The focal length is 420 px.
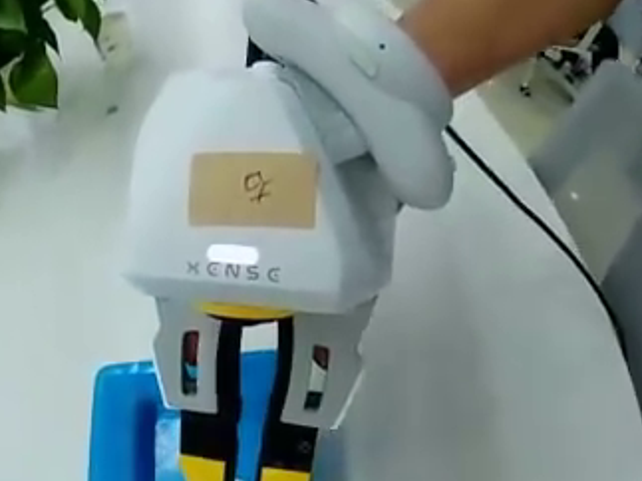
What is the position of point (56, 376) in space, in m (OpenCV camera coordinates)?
(-0.199, 0.100, 0.260)

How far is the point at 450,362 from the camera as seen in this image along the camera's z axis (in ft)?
0.918

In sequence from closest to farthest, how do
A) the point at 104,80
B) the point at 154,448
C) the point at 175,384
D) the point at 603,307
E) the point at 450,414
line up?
the point at 175,384 → the point at 154,448 → the point at 450,414 → the point at 603,307 → the point at 104,80

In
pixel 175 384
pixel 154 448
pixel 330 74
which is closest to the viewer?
pixel 330 74

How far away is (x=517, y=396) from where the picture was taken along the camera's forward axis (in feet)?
0.861

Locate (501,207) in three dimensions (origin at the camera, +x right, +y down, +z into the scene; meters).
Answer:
(0.176, -0.036, 0.381)

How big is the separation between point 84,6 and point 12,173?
0.753 ft

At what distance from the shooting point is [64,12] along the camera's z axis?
38.4cm

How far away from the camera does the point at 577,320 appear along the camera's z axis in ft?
0.993

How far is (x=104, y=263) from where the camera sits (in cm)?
33.1

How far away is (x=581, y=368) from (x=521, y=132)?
1842 millimetres

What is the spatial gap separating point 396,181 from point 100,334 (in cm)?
28.4

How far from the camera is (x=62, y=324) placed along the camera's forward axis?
0.948ft

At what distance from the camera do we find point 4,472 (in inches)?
8.06

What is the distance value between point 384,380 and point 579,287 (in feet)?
0.674

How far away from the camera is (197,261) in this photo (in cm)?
8.0

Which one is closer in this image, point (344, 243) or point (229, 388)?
point (344, 243)

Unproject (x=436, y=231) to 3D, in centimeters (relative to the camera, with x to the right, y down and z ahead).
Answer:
(10.1, -1.0, 35.8)

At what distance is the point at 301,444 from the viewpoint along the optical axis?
0.155 metres

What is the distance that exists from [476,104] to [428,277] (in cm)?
29.4

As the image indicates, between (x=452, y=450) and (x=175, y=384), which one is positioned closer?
(x=175, y=384)

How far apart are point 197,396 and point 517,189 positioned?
0.371 meters

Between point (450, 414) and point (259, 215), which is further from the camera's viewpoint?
point (450, 414)
